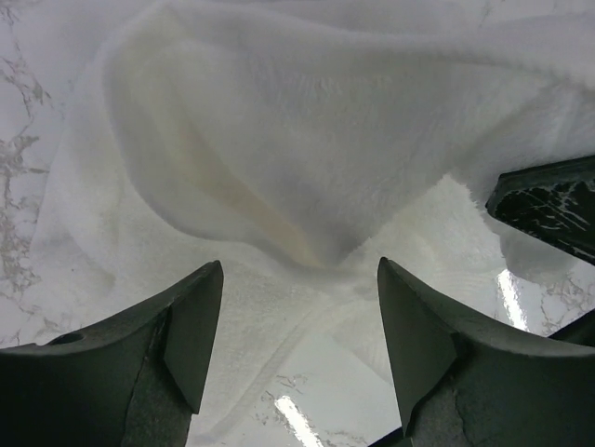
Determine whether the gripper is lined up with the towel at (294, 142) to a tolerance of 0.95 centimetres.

no

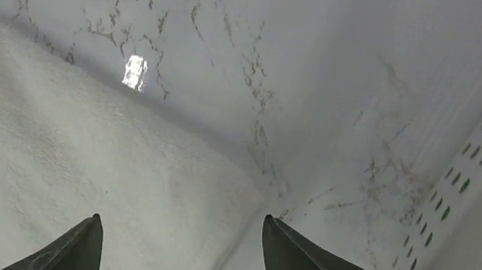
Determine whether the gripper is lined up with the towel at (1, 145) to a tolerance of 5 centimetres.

no

